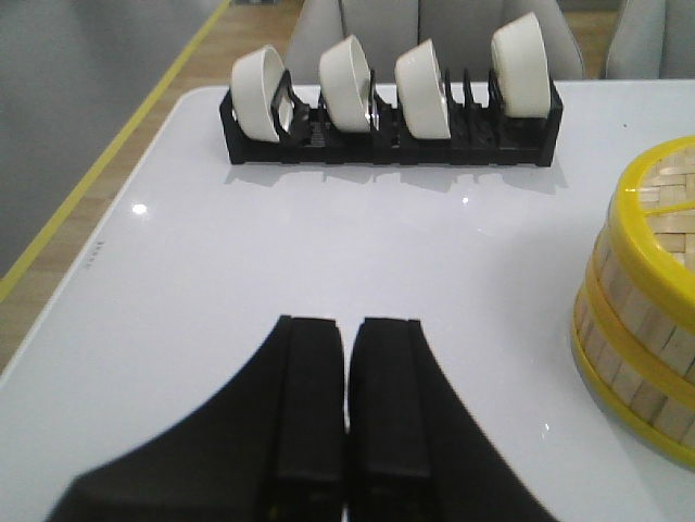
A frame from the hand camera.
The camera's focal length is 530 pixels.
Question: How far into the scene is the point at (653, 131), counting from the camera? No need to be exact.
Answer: 70 cm

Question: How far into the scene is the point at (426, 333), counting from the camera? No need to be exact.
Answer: 47 cm

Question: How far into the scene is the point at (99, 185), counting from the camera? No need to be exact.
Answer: 204 cm

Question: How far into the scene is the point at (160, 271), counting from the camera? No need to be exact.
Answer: 54 cm

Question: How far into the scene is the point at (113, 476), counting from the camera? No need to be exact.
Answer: 6 cm

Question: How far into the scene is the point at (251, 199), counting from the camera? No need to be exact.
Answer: 63 cm

